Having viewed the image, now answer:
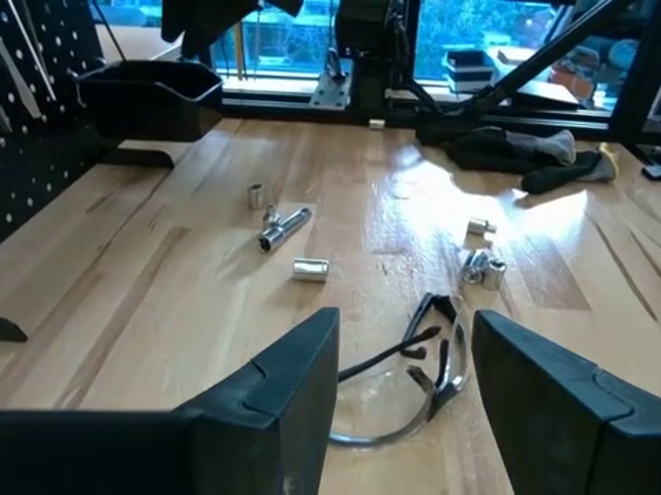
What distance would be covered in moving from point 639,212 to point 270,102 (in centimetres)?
48.7

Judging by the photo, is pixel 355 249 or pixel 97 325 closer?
pixel 97 325

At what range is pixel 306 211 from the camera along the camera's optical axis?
0.42 meters

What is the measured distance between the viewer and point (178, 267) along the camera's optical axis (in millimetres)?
362

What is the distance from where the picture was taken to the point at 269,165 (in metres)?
0.52

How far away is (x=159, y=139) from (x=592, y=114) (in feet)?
1.95

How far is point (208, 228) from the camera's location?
16.08 inches

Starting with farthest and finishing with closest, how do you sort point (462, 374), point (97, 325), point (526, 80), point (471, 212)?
point (526, 80) → point (471, 212) → point (97, 325) → point (462, 374)

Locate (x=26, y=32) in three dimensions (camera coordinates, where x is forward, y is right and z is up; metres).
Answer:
(0.368, -0.242, 0.172)

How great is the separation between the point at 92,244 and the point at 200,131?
13.9cm

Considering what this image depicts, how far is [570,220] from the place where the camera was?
43.5 centimetres

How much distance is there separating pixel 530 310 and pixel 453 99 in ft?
1.39

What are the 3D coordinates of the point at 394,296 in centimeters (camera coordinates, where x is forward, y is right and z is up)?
(33.9, 4.9, -3.7)

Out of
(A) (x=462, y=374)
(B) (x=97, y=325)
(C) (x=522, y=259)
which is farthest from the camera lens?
(C) (x=522, y=259)

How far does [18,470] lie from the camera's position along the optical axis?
38 millimetres

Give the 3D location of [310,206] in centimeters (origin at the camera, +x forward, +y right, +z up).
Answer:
(44.3, -1.9, 4.0)

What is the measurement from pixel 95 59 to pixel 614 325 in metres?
0.53

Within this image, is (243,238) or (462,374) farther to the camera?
(243,238)

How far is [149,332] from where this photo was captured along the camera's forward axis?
304mm

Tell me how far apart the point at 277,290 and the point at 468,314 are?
14.4 cm

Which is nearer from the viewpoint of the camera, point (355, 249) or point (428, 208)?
point (355, 249)

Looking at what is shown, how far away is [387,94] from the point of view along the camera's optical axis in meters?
0.63

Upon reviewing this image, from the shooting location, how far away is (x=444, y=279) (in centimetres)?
35.6
